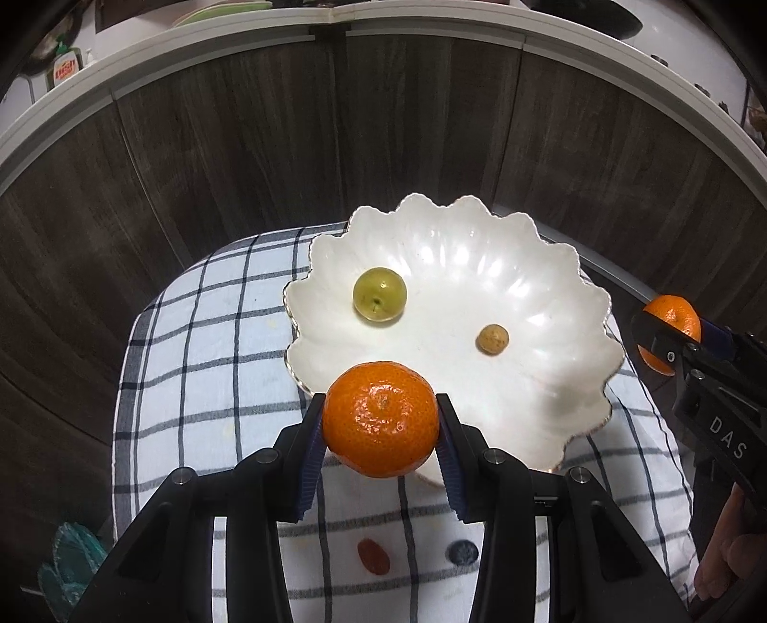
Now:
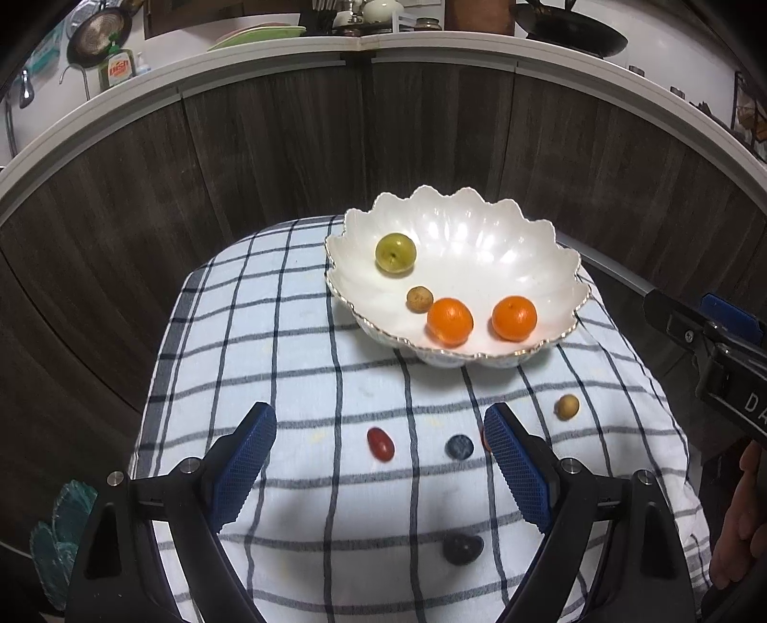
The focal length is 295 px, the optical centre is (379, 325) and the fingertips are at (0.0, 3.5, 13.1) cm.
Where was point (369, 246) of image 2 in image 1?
[345, 283]
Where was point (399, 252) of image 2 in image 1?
[384, 298]
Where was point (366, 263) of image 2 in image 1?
[342, 309]
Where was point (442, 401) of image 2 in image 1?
[440, 500]
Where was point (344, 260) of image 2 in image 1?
[311, 317]
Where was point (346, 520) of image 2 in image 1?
out of view
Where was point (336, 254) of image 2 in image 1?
[300, 312]
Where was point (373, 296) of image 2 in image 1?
[352, 357]
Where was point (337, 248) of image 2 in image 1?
[299, 302]
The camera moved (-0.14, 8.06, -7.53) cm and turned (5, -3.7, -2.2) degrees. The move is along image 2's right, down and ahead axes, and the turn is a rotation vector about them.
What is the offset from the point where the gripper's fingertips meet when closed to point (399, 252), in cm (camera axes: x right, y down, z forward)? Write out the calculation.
Same point in image 1: (384, 298)
Lens distortion: small
Without the rotation = (384, 298) rotated by (-5, 3.7, 2.2) degrees = (404, 324)
Disparity in y = 324 - 252 = 72 px
Pixels from centre = 324 - 325 = -1 px
Depth = (focal length * move down - pixels from centre * move ahead) / disparity = (295 * 8.06 - (-1) * (-7.53)) / 72 = (2377.7 - 7.53) / 72 = 2370.17 / 72 = 32.9 cm
Right of the camera ~ 2.2 cm
Down from the camera ~ -8.3 cm
From the fingertips = (right, down, depth) - fingertips = (2.2, -8.3, 32.9) - (0.0, 3.5, 13.1) = (2.2, -11.8, 19.8) cm
If I closed now, would that point be between the fingertips? no
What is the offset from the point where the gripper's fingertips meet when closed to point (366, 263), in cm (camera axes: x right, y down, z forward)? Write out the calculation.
Same point in image 1: (342, 309)
Lens distortion: small
Without the rotation = (342, 309) rotated by (-5, 3.7, 2.2) degrees = (361, 334)
Disparity in y = 334 - 263 = 71 px
Pixels from centre = 334 - 325 = 9 px
Depth = (focal length * move down - pixels from centre * move ahead) / disparity = (295 * 8.06 - 9 * (-7.53)) / 71 = (2377.7 - (-67.77)) / 71 = 2445.47 / 71 = 34.4 cm
Right of the camera ~ -1.6 cm
Down from the camera ~ -7.4 cm
From the fingertips = (right, down, depth) - fingertips = (-1.6, -7.4, 34.4) - (0.0, 3.5, 13.1) = (-1.6, -10.9, 21.3) cm
If I closed now, would that point be between the fingertips? no
